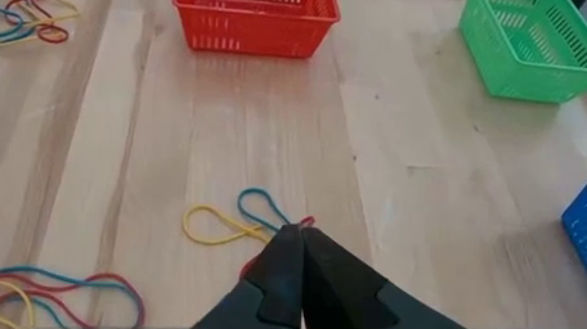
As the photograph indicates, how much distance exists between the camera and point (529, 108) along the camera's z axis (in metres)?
0.46

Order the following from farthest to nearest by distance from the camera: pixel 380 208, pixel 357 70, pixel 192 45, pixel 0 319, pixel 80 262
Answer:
pixel 357 70 → pixel 192 45 → pixel 380 208 → pixel 80 262 → pixel 0 319

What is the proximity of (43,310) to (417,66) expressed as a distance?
1.351 feet

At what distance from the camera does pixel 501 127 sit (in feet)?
1.41

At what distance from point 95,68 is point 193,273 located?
21.6 cm

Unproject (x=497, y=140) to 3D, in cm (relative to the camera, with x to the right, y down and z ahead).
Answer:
(19.6, -2.3, 41.8)

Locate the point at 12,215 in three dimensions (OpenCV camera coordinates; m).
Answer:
(-0.196, 0.035, 0.275)

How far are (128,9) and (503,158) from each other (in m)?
0.40

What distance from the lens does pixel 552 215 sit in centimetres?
37.7

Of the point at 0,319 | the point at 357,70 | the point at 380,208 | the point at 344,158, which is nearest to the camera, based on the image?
the point at 0,319

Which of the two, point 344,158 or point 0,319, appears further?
point 344,158

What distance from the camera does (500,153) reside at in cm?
40.9

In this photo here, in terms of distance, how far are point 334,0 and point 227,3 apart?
129 millimetres

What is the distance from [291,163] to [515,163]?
0.709 feet

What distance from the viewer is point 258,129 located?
365 millimetres

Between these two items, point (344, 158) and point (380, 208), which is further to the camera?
point (344, 158)

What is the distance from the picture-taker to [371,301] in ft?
0.22

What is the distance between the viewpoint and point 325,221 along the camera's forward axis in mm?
325

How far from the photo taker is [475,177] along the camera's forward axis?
383mm

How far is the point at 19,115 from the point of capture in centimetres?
32.3

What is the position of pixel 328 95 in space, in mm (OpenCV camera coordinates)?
(33, -66, 408)

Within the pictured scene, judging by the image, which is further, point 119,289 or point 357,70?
point 357,70

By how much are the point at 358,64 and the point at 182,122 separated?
20.0 centimetres
